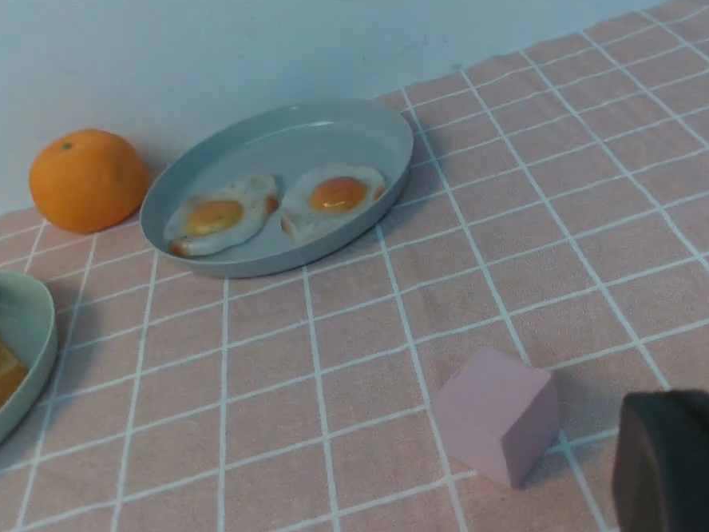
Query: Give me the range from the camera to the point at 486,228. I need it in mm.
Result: about 402 millimetres
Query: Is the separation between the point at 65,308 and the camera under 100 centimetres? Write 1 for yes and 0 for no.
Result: 1
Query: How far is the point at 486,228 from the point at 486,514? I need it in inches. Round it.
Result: about 7 inches
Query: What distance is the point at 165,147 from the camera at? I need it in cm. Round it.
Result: about 56 centimetres
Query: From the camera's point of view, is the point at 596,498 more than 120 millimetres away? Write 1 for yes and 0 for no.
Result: 1
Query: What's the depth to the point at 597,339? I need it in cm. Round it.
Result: about 32 centimetres
